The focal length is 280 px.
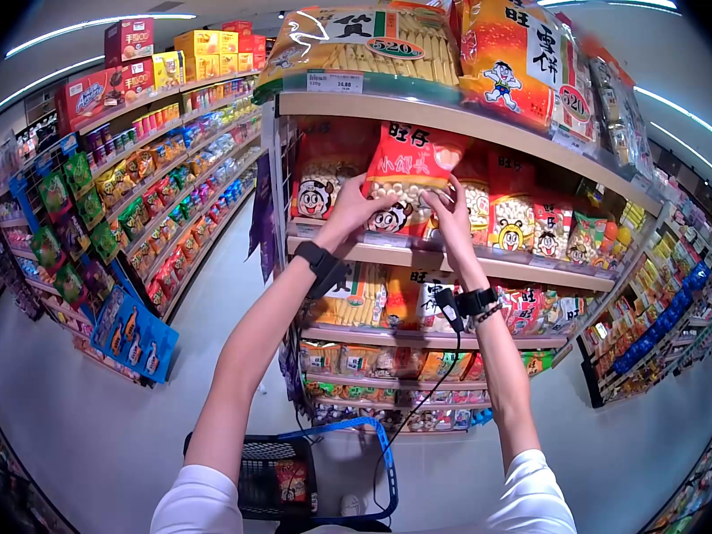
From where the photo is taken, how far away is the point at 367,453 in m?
1.24

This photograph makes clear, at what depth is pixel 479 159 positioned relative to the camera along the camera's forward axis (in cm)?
48.8

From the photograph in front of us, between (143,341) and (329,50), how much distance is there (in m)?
1.73

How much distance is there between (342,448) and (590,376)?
196.4cm

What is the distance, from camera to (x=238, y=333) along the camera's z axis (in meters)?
0.30

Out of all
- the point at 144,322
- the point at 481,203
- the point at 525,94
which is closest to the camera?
the point at 525,94

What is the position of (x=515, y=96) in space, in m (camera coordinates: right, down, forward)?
(0.245, -0.265, 0.308)

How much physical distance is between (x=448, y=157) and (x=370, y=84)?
0.549ft

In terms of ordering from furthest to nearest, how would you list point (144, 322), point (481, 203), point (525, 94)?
1. point (144, 322)
2. point (481, 203)
3. point (525, 94)

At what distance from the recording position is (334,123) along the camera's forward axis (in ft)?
1.63

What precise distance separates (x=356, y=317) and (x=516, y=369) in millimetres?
441

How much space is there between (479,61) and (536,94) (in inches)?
4.23

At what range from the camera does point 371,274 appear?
66.1 centimetres

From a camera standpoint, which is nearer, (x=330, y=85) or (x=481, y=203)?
(x=330, y=85)

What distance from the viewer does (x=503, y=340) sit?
33.7cm

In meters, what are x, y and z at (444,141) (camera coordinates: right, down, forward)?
(0.141, -0.201, 0.387)

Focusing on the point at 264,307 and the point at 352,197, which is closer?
the point at 264,307

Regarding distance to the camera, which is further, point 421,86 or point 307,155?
point 307,155

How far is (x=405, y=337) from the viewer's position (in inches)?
28.11

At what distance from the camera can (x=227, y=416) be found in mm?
220

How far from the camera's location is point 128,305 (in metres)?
1.16

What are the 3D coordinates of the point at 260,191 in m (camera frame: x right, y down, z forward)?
(-0.159, -0.126, 0.427)

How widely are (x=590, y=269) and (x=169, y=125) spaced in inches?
91.41
